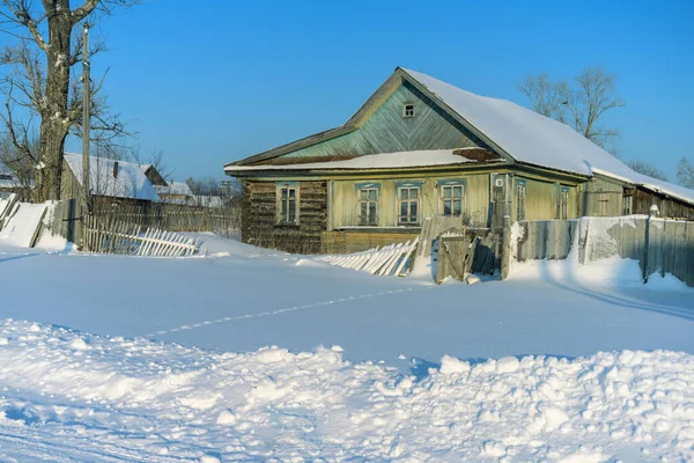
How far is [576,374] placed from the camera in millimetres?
5637

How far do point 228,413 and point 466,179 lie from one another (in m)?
16.6

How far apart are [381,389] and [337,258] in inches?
463

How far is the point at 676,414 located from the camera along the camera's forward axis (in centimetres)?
494

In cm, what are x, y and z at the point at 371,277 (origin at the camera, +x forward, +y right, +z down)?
(1556, 57, 105)

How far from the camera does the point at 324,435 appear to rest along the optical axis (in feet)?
16.5

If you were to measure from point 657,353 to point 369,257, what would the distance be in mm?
10991

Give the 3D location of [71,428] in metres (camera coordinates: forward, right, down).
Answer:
(5.16, -2.10, 1.50)

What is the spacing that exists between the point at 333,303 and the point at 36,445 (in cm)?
689

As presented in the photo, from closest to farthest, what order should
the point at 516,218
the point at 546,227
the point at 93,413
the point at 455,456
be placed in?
the point at 455,456
the point at 93,413
the point at 546,227
the point at 516,218

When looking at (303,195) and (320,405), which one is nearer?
(320,405)

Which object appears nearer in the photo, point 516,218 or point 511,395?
point 511,395

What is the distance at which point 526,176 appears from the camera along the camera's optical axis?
21594mm

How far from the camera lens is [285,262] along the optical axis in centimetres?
1770

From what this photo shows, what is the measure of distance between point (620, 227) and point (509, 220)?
7.40 ft

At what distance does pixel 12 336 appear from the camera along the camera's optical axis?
785 cm

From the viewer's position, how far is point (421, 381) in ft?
19.1

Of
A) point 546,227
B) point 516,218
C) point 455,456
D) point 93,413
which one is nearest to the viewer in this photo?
point 455,456

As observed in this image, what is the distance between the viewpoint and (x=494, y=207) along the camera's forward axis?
2019cm

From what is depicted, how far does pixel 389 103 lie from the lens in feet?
75.1

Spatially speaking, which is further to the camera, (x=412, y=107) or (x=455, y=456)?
(x=412, y=107)

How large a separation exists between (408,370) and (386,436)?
1.54 meters

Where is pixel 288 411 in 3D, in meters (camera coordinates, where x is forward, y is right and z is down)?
(5.55, -0.48, 1.47)
